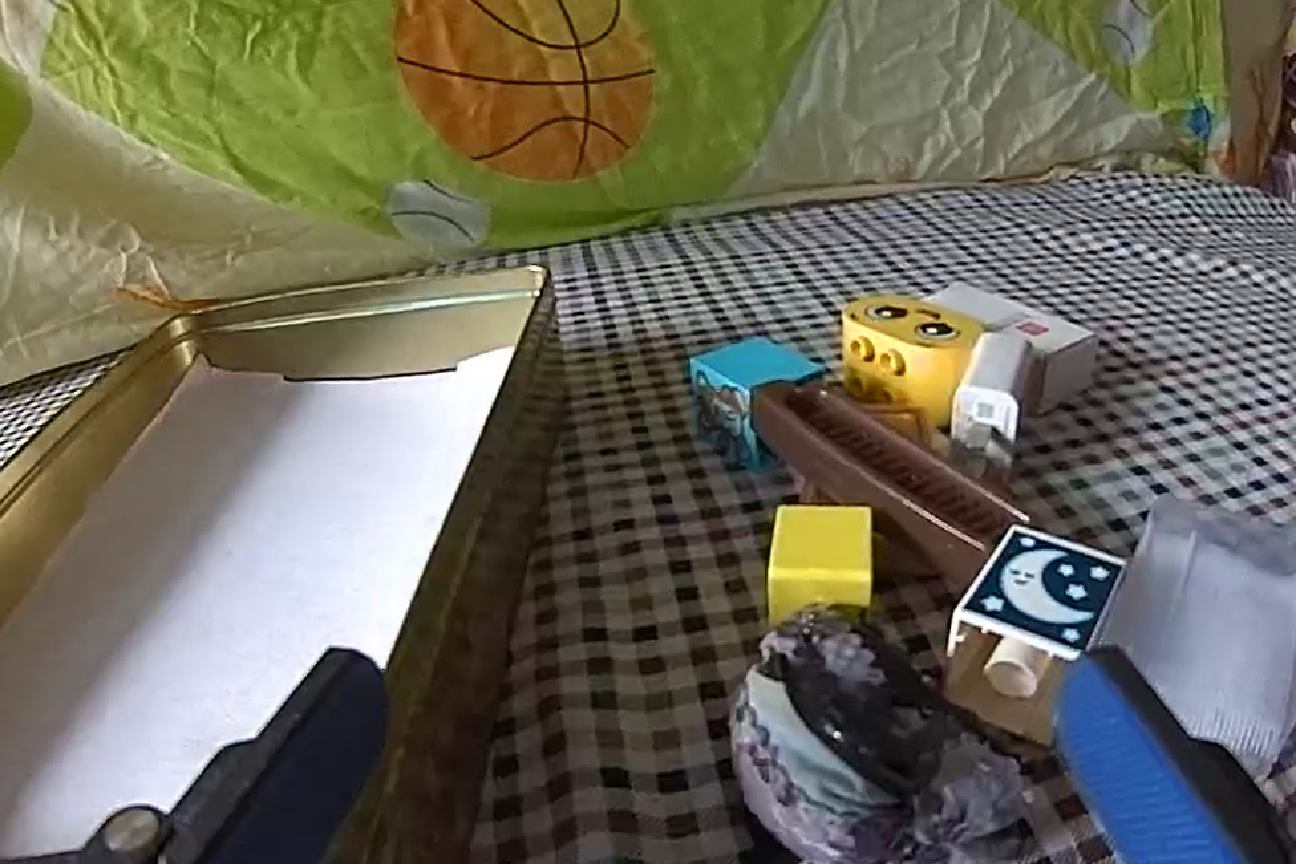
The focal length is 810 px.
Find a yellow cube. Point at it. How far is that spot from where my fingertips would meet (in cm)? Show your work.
Where the fingertips would meet: pixel (718, 634), depth ≈ 13.1 cm
Yellow cube: pixel (821, 543), depth ≈ 19.9 cm
Ahead = object depth − fingertip depth = 19.9 − 13.1 = 6.8 cm
Right of the fingertips ≈ 2.5 cm
Down from the fingertips ≈ -0.5 cm
Total distance = √(ahead² + right² + down²) = √(6.8² + 2.5² + (-0.5)²) = 7.3 cm
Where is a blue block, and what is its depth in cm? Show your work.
Position in the image: (725, 374)
Edge pixels: (712, 445), (769, 341)
Size in pixels = √((769 − 712)² + (445 − 341)²) = 119 px
Actual size ≈ 4.3 cm
Depth = focal length × actual size / size in pixels = 810 × 4.3 / 119 = 29.3 cm
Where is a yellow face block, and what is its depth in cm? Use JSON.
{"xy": [902, 351], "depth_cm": 29.5}
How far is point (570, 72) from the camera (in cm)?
45.2
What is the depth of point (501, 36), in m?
0.43
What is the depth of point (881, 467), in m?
0.22
